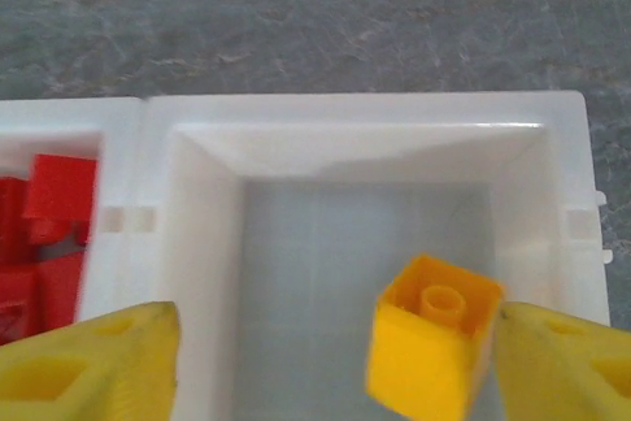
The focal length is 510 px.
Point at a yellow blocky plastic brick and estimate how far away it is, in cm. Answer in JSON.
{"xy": [436, 309], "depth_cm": 14.9}
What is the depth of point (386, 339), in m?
0.15
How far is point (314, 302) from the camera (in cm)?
19.7
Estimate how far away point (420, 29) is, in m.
0.23
